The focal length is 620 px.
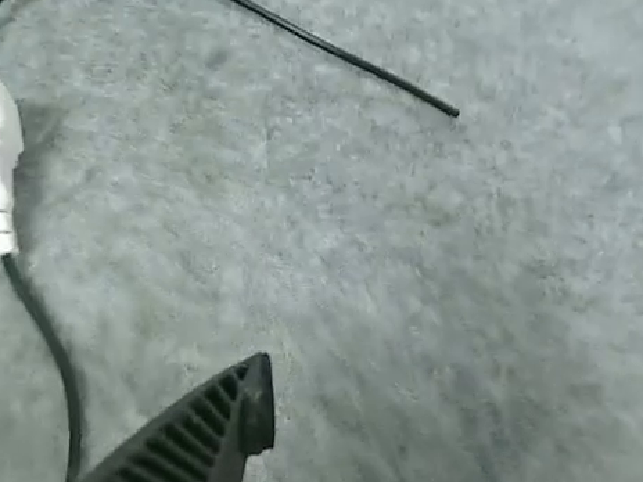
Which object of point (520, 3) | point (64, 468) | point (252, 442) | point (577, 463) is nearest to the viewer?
point (252, 442)

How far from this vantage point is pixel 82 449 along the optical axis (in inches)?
7.57

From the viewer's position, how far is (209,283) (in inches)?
8.70

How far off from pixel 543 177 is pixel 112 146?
0.18 meters

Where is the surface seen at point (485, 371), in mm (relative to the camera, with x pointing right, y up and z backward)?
(61, -48, -227)

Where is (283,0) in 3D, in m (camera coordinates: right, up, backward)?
(-0.017, 0.110, -0.296)

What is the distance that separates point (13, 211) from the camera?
221 mm

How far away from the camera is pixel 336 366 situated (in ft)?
0.70

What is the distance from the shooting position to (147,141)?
0.25 metres

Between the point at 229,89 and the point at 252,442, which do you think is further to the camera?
the point at 229,89

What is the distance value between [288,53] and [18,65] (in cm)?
10.9

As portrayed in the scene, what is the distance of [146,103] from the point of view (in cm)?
25.5

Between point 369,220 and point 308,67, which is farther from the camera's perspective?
point 308,67

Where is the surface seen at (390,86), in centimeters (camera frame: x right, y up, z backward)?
(3.1, 6.9, -28.3)

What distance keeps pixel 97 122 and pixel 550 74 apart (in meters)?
0.21

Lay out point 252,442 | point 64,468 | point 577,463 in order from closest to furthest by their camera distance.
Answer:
point 252,442
point 64,468
point 577,463

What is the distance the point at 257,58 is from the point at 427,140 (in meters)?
0.08

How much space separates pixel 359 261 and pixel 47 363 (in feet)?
0.37

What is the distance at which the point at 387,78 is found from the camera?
0.927ft

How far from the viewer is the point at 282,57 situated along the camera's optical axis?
0.916 feet

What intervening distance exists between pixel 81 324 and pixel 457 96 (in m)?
0.19

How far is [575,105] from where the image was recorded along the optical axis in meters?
0.30

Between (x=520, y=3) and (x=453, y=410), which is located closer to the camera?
(x=453, y=410)
